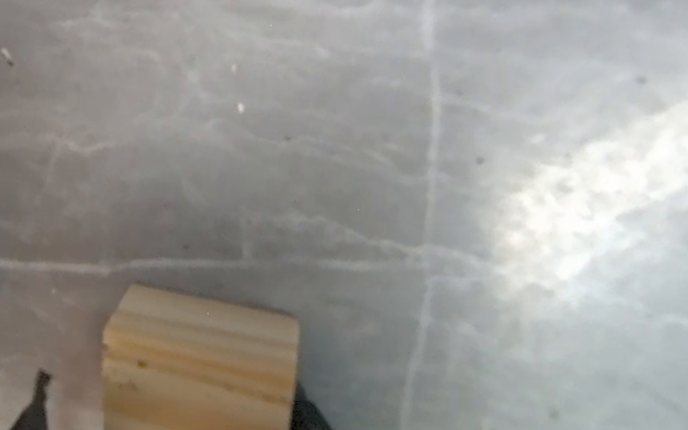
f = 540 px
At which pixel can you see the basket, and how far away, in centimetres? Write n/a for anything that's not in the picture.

n/a

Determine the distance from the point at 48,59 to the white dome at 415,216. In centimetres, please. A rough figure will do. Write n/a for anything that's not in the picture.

n/a

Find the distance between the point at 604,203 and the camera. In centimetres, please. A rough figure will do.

9

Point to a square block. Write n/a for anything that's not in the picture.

197,406

